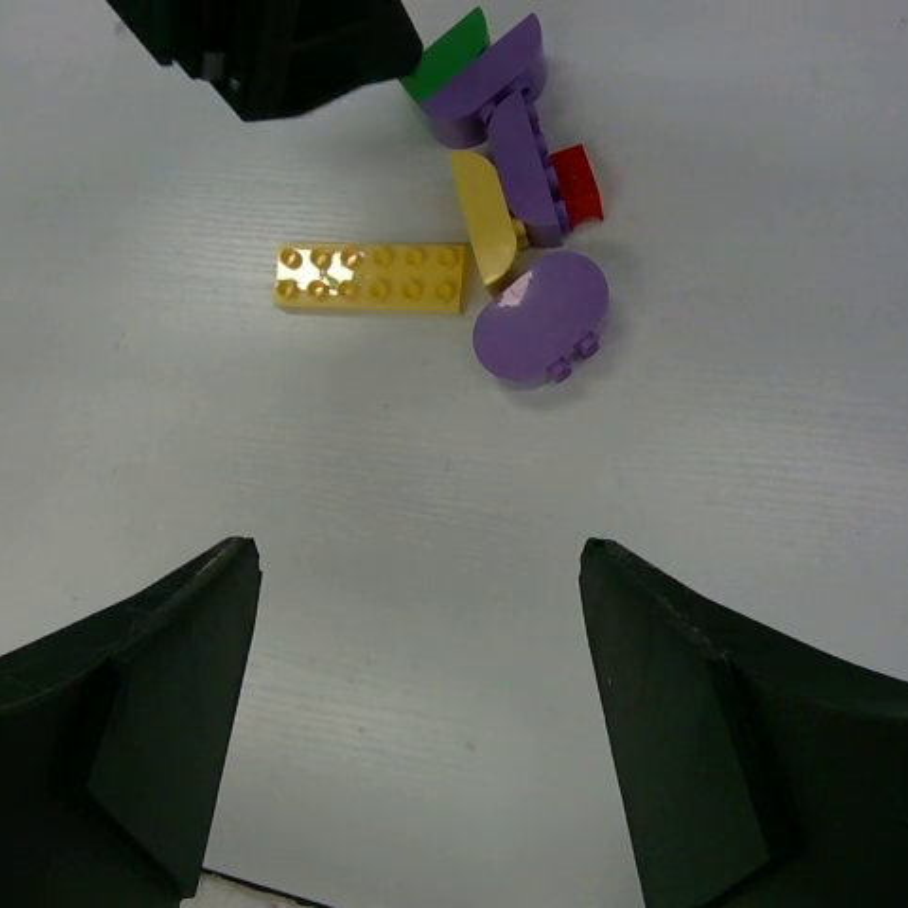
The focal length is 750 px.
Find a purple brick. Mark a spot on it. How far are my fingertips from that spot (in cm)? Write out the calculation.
Where the fingertips would meet: pixel (415, 555), depth ~ 14.9 cm
Purple brick: pixel (456, 112), depth ~ 32.8 cm
Forward = object depth - fingertip depth = 32.8 - 14.9 = 17.9 cm
Right of the fingertips ~ 1.8 cm
Down from the fingertips ~ -17.0 cm
Distance = sqrt(forward**2 + right**2 + down**2) = sqrt(17.9**2 + 1.8**2 + (-17.0)**2) = 24.8 cm
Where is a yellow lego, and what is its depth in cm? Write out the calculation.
Pixel: (322, 275)
Edge pixels: (277, 279), (462, 279)
Apparent size = 462 - 277 = 185 px
Real size ~ 9.3 cm
Distance = focal length * real size / apparent size = 750 * 9.3 / 185 = 37.7 cm
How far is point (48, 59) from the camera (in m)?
0.42
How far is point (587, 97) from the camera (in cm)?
34.3
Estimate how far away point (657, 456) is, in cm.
32.8
